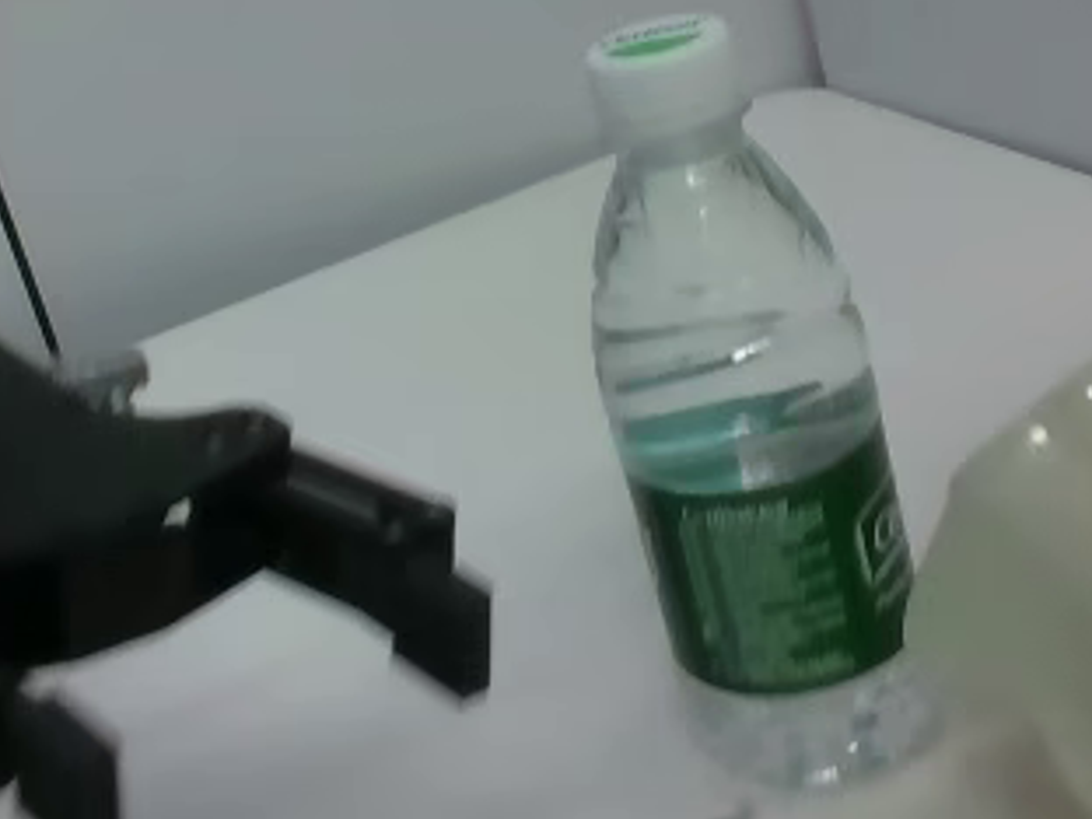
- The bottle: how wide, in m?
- Roughly 0.057 meters
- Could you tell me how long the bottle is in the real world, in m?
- Roughly 0.180 meters
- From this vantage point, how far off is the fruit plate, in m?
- Roughly 0.487 meters
